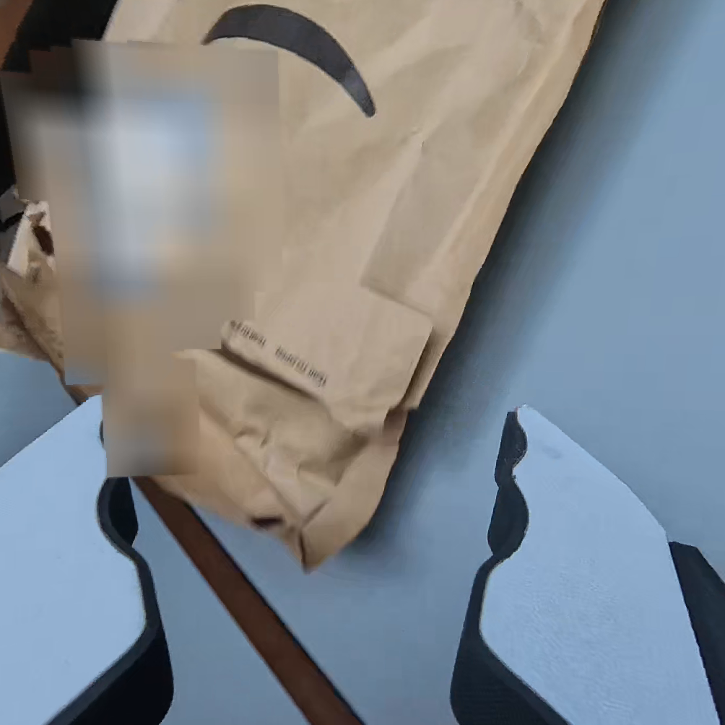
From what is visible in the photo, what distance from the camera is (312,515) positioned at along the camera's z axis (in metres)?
0.222

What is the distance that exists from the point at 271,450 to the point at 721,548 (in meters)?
0.160

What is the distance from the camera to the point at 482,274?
244mm

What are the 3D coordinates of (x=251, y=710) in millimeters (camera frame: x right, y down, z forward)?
(-49, 152, 230)

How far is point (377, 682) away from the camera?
0.205 meters

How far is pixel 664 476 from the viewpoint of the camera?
0.182 meters

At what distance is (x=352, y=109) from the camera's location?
0.262 meters

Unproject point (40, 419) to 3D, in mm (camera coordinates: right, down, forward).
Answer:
(-239, 43, 410)

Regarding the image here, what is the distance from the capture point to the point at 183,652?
26.2 cm

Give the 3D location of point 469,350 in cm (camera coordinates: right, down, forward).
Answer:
(4.0, -0.3, 23.5)

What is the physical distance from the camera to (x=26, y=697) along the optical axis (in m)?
0.056

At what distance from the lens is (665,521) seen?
178mm

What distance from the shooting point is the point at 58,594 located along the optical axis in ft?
0.227
